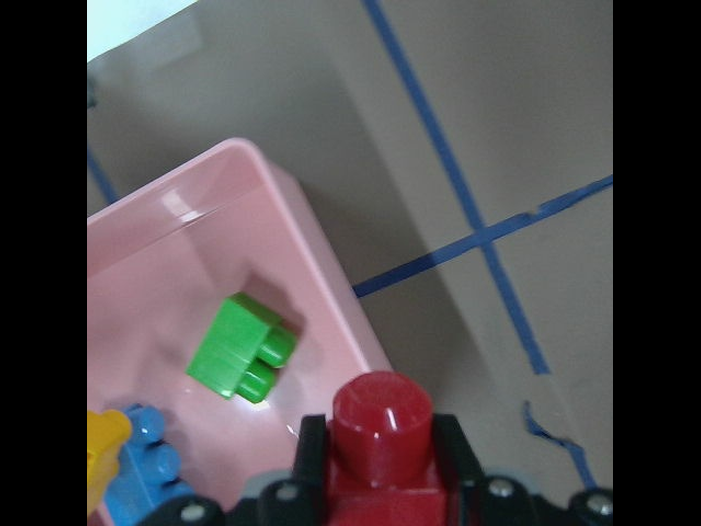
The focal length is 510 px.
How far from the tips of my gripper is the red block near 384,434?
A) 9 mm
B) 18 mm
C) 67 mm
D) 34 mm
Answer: D
